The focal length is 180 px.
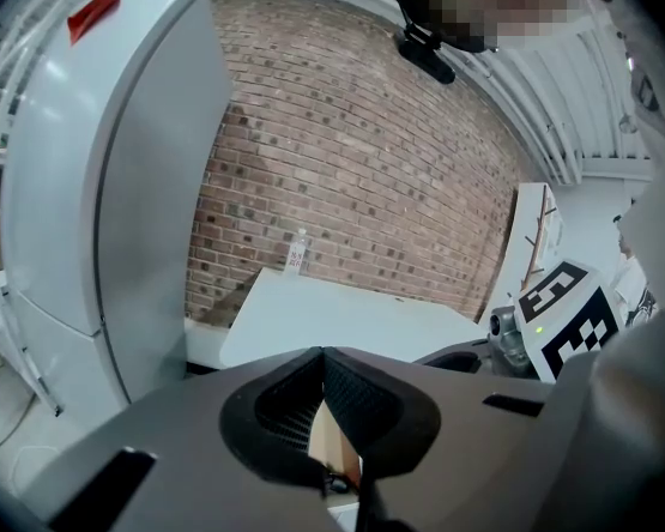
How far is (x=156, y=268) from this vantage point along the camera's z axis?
40.8 cm

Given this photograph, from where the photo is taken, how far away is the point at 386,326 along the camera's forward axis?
61.1 centimetres

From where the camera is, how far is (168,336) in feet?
1.758

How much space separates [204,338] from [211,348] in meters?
0.069

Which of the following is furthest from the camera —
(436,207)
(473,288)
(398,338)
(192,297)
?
(473,288)

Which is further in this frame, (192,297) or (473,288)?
(473,288)

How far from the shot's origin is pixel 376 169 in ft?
2.672

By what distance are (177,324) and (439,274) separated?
1477 millimetres

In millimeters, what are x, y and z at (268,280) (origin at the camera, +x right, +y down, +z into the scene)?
(-243, 59, 663)

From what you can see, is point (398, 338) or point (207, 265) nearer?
point (398, 338)

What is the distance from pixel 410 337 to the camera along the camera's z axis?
578 millimetres

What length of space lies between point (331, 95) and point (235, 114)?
0.458 m

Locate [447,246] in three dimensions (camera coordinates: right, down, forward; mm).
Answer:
(739, -122, 1055)

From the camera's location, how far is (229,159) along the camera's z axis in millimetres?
634

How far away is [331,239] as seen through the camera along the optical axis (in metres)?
0.850

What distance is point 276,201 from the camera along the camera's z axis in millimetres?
739

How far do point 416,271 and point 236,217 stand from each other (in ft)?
3.310

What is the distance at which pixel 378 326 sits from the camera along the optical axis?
1.945 feet

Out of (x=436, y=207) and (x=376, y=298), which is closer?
(x=376, y=298)

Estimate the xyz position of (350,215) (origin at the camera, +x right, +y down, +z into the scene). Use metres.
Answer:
(0.088, -0.244, 0.842)

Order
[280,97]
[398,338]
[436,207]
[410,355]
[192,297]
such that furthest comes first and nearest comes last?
1. [436,207]
2. [192,297]
3. [280,97]
4. [398,338]
5. [410,355]

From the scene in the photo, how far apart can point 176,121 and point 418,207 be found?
1.091 metres

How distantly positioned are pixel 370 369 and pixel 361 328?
1.592 ft
